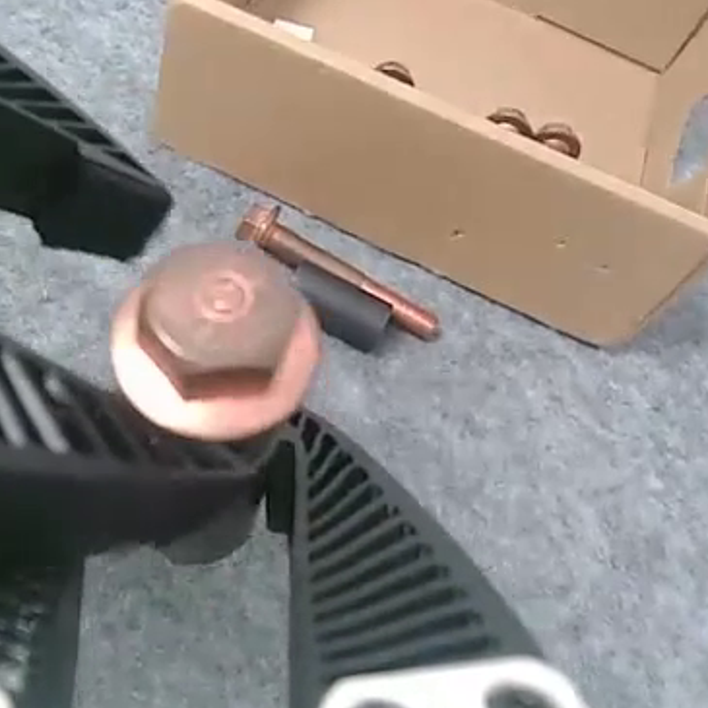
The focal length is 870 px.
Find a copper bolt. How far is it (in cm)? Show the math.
Location: (260, 225)
Opposite edges: (246, 215), (439, 323)
Size in pixels = √((439 - 246)² + (323 - 215)²) = 221 px
True size ≈ 7.6 cm
Depth = focal length · true size / size in pixels = 870 · 7.6 / 221 = 29.9 cm
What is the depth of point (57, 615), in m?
0.09
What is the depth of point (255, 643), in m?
0.23
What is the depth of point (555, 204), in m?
0.28
